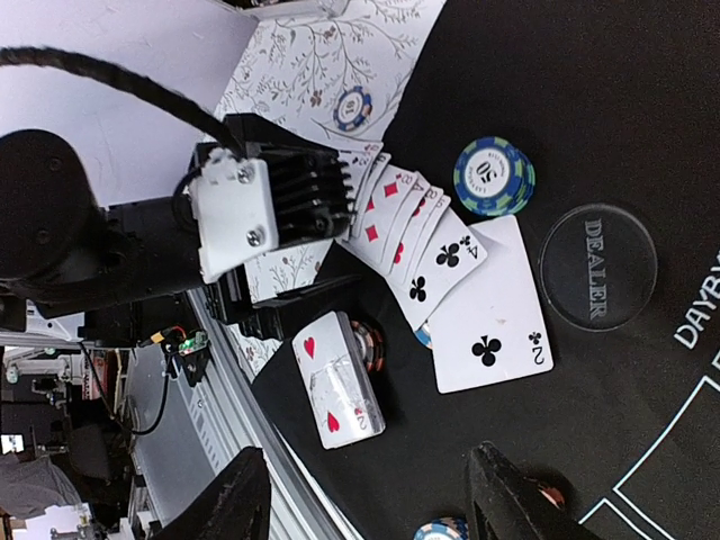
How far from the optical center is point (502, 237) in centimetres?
19.4

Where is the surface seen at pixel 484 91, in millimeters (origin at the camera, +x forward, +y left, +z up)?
(209, -74, 107)

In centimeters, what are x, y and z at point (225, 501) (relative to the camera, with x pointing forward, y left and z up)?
(6.6, 2.8, -4.8)

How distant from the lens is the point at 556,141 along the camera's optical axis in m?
0.18

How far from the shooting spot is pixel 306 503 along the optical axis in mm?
299

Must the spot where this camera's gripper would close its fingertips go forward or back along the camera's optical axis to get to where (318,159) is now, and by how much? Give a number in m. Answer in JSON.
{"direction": "forward", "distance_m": 0.045}

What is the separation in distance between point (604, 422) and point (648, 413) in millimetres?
23

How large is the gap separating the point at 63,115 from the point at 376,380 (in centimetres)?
55.8

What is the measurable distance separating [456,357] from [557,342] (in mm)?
53

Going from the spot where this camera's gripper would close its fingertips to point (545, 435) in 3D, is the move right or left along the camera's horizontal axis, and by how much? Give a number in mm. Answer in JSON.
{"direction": "right", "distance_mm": 92}

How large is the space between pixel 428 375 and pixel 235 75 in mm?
464

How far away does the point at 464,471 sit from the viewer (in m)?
0.20

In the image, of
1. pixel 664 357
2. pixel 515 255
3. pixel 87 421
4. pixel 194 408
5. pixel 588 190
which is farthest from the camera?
pixel 87 421

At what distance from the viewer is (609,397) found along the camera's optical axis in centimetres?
14.9

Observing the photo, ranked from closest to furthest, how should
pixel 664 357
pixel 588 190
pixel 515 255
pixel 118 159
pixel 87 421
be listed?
pixel 664 357
pixel 588 190
pixel 515 255
pixel 118 159
pixel 87 421

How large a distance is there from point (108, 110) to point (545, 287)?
1.947 ft

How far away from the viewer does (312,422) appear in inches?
10.87

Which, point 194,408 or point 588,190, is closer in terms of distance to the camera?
point 588,190

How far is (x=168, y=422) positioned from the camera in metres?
0.52

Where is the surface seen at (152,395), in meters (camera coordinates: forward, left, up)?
(0.583, 0.370, -0.225)

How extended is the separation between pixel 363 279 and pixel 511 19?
0.659 ft

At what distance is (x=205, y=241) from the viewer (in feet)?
0.56

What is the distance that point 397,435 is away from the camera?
231 millimetres

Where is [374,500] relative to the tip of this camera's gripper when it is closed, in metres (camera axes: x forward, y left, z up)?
(0.141, -0.007, -0.109)

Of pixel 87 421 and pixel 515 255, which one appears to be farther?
pixel 87 421

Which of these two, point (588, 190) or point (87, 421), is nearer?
point (588, 190)

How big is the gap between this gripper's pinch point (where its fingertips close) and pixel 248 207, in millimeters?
102
